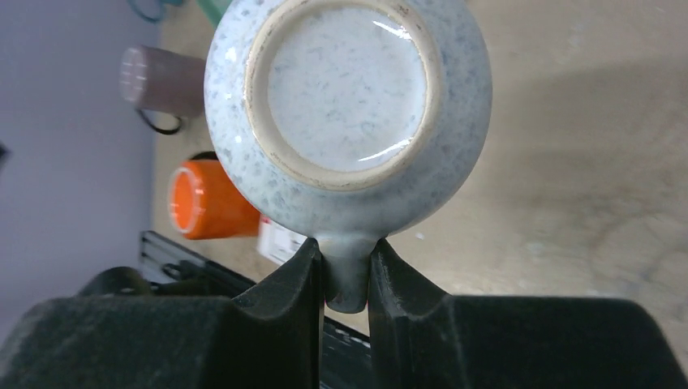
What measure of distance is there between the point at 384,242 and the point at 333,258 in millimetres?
20

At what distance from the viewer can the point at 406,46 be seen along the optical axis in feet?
0.291

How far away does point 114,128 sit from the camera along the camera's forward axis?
0.622 m

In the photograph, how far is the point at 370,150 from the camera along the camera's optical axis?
0.309 ft

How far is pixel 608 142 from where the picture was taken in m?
0.189

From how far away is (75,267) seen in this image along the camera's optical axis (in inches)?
24.01

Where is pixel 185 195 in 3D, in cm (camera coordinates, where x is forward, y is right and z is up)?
(35.8, -16.9, 0.5)

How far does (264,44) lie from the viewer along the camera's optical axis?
0.090 m

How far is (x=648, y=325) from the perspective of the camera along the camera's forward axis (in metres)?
0.034

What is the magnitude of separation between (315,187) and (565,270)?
179 millimetres

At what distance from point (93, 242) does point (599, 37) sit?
0.756 meters

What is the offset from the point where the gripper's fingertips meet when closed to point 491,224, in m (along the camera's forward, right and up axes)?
(0.084, 0.095, -0.001)

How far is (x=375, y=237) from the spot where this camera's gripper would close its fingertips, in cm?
3.9

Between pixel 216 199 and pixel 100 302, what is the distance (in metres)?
0.331

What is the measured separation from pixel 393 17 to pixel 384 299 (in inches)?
2.65

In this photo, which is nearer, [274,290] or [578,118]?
[274,290]

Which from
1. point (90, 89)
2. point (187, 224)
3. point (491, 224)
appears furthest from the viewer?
point (90, 89)

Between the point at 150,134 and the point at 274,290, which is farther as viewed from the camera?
the point at 150,134

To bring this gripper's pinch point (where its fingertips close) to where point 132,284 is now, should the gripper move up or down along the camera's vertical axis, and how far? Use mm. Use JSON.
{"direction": "down", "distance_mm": 82}

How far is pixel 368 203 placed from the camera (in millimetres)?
101

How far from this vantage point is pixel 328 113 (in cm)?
9.4

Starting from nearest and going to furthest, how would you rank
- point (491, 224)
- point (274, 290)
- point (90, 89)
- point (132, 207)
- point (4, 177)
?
point (274, 290) → point (491, 224) → point (4, 177) → point (90, 89) → point (132, 207)

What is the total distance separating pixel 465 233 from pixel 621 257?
0.290ft

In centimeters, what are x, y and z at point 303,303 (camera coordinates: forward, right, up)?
(7.4, -1.0, -2.2)

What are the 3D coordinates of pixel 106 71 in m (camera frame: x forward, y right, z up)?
(0.602, -0.422, 0.223)

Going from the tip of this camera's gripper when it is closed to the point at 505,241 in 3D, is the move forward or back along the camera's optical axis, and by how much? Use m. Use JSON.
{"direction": "forward", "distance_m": 0.077}
